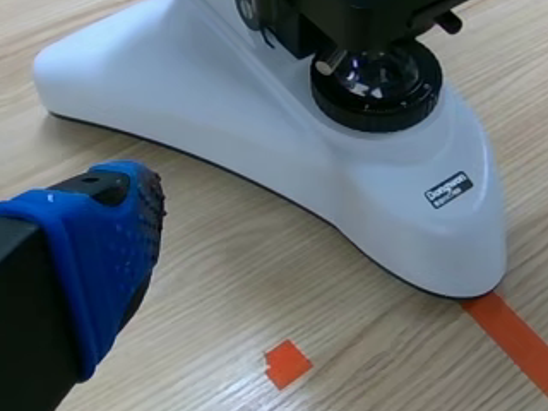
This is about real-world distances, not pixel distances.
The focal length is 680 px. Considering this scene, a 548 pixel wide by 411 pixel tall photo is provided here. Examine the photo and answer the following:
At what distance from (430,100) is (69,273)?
0.25 metres

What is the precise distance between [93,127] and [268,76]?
5.35 inches

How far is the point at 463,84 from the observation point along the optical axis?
1.444 feet

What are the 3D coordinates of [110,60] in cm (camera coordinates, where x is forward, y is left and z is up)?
(39.8, 9.3, 8.4)

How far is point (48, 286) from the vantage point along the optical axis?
97 millimetres

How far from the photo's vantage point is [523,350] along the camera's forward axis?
1.050 feet

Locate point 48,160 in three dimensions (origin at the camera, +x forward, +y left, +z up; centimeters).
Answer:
(41.7, 13.4, 2.7)

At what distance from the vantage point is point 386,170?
0.32m

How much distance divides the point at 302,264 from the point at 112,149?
0.471 ft

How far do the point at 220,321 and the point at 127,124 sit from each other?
0.14 m

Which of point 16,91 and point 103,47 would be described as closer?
point 103,47

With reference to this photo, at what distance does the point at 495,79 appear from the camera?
1.446ft

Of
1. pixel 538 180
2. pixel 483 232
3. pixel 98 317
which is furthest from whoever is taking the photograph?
pixel 538 180

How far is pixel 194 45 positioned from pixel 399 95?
131 mm

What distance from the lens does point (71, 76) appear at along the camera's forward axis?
0.41 meters

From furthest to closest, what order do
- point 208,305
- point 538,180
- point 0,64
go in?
point 0,64, point 538,180, point 208,305

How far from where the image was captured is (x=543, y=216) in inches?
14.54

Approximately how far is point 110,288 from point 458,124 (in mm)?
253

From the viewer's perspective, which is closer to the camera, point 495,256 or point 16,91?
point 495,256

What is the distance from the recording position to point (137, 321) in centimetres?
34.4

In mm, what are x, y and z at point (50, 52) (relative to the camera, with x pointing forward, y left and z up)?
(417, 133, 92)

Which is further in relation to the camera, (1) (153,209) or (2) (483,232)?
(2) (483,232)

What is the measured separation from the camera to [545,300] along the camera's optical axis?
336 millimetres
